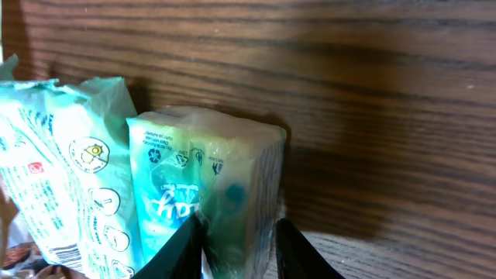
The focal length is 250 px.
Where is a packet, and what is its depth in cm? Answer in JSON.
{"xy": [207, 153], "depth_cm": 7.6}
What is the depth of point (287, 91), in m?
0.086
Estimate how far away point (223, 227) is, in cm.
7.9
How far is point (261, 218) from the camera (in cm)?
8.7
